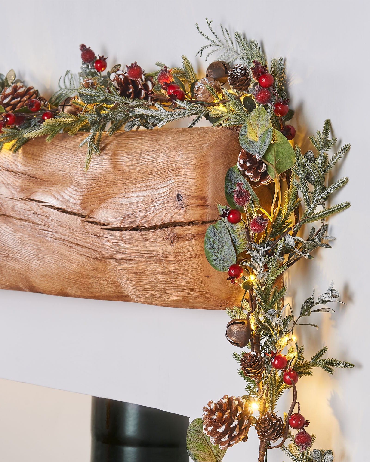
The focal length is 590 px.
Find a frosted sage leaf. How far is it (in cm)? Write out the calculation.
Pixel: (256, 132)
Endpoints: (253, 154), (260, 105)
Apparent span = √((260 - 253)² + (154 - 105)²) = 49 px
Actual span ≈ 4.8 cm
Depth = focal length · actual span / apparent span = 590 · 4.8 / 49 = 57.8 cm
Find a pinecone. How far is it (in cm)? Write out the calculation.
Pixel: (227, 420)
Endpoints: (214, 445), (239, 397)
Apparent span = √((239 - 214)² + (445 - 397)²) = 54 px
Actual span ≈ 5.3 cm
Depth = focal length · actual span / apparent span = 590 · 5.3 / 54 = 57.9 cm
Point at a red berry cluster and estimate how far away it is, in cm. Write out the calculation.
Pixel: (269, 95)
Endpoints: (253, 61), (292, 138)
Apparent span = √((292 - 253)² + (138 - 61)²) = 86 px
Actual span ≈ 8.7 cm
Depth = focal length · actual span / apparent span = 590 · 8.7 / 86 = 59.7 cm
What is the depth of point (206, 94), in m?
0.64
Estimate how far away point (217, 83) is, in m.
0.64
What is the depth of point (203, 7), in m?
0.67
